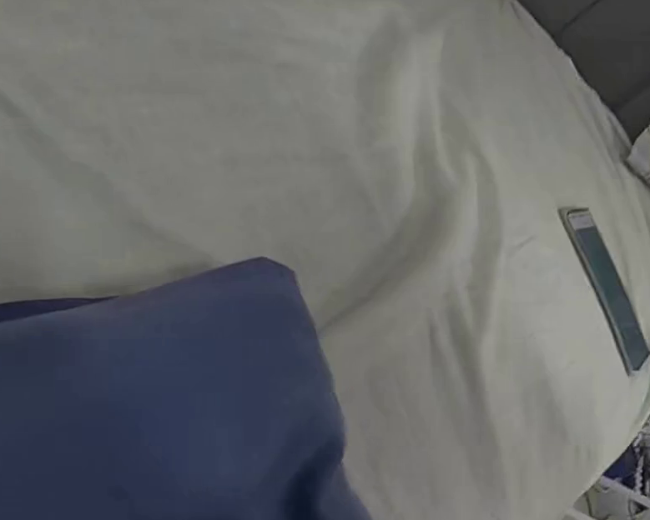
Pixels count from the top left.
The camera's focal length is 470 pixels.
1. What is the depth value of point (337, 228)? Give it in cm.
I'd estimate 21.9 centimetres.
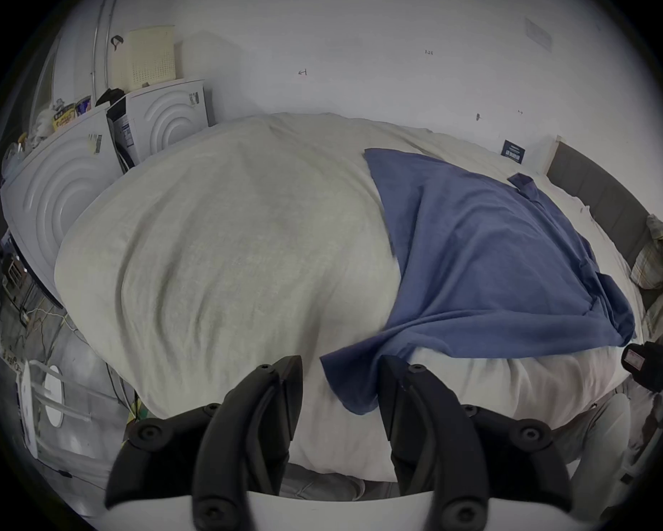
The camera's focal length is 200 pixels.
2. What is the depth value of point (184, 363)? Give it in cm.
I'd estimate 12.3 centimetres.
